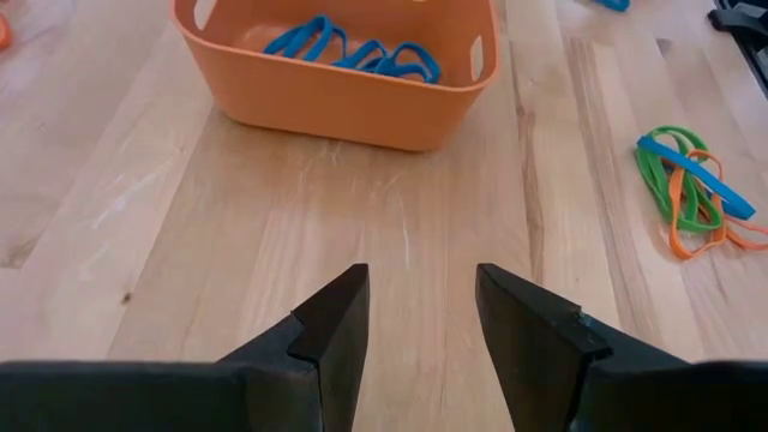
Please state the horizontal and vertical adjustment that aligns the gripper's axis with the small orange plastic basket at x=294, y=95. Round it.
5cm left / 5cm up

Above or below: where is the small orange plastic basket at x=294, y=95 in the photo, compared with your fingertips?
above

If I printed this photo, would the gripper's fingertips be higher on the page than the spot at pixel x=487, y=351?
yes

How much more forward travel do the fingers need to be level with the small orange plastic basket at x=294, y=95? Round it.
10cm

